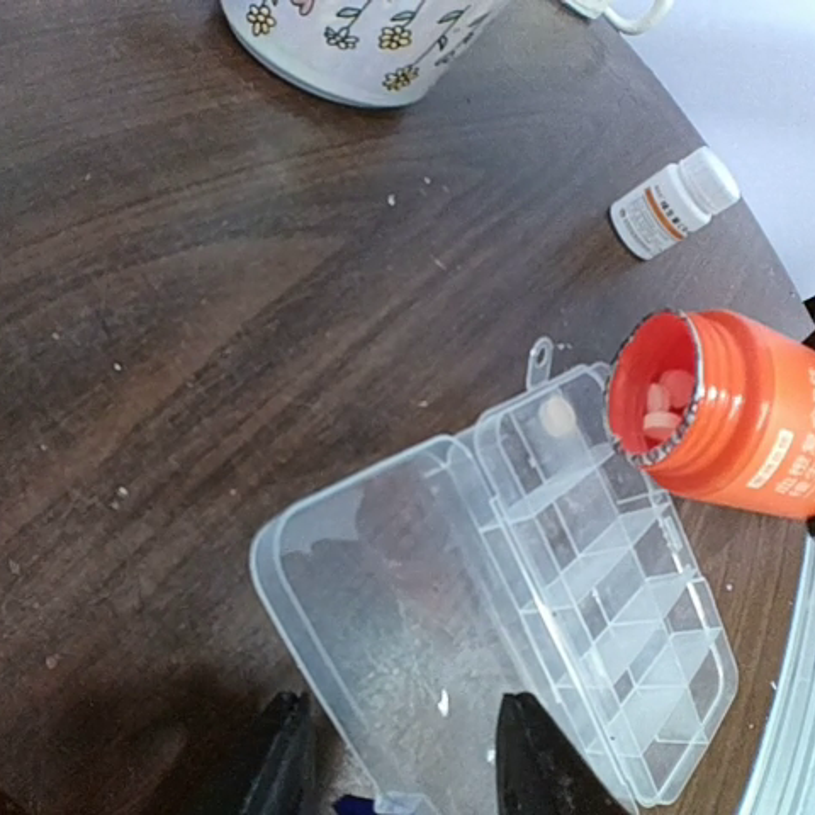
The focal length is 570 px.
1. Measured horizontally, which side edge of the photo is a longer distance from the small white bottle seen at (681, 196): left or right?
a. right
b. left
b.
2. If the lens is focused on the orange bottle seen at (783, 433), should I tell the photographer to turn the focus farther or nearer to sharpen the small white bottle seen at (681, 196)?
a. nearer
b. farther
b.
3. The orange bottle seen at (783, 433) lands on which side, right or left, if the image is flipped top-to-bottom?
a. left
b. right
b.
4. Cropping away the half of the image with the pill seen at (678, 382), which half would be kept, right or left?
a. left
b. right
a.
